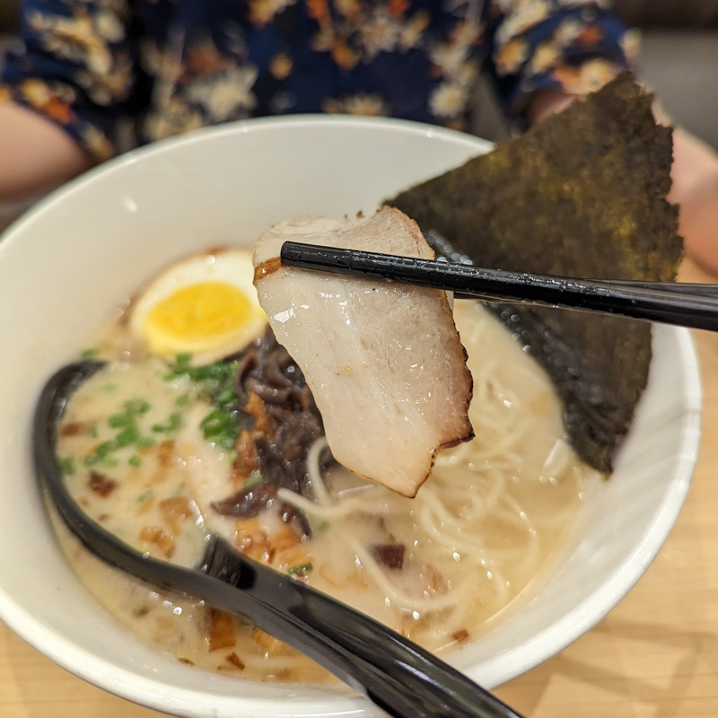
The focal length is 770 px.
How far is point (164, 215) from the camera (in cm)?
27.0
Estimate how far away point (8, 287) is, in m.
0.225
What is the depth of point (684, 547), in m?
0.209
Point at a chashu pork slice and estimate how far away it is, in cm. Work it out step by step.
Pixel: (370, 347)
Edges: (308, 218), (429, 471)
Apparent size = sqrt((429 - 308)^2 + (471 - 218)^2) = 280 px
Real size ≈ 6.5 cm
Distance = focal length * real size / apparent size = 770 * 6.5 / 280 = 17.9 cm
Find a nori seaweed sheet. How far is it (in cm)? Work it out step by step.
Pixel: (572, 234)
Edges: (556, 116), (604, 471)
Apparent size = sqrt((604 - 556)^2 + (471 - 116)^2) = 358 px
Real size ≈ 10.2 cm
Distance = focal length * real size / apparent size = 770 * 10.2 / 358 = 21.9 cm
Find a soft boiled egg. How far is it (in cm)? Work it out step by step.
Pixel: (201, 308)
Edges: (133, 333), (253, 286)
Apparent size = sqrt((253 - 133)^2 + (333 - 286)^2) = 129 px
Real size ≈ 4.6 cm
Distance = focal length * real size / apparent size = 770 * 4.6 / 129 = 27.5 cm
